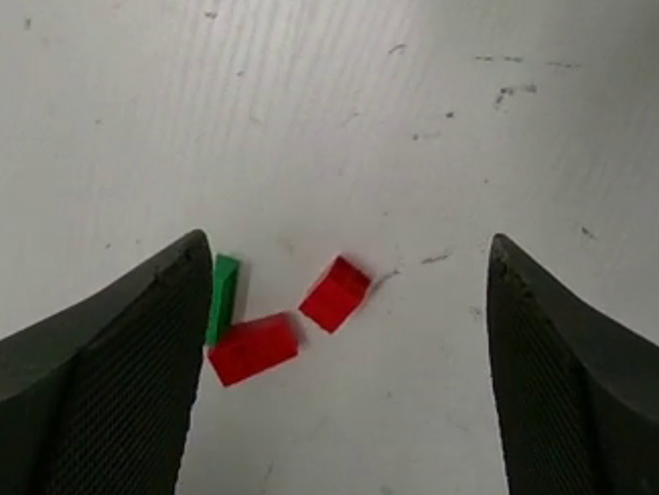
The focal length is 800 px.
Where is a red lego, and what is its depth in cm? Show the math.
Position in the image: (335, 295)
Endpoints: (317, 322), (358, 269)
Apparent span = sqrt((358 - 317)^2 + (322 - 269)^2) = 67 px
Actual span ≈ 2.4 cm
Distance from the camera = focal length * actual span / apparent span = 800 * 2.4 / 67 = 28.7 cm
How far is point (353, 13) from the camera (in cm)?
25.9
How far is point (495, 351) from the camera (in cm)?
13.2
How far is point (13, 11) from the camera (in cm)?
29.0
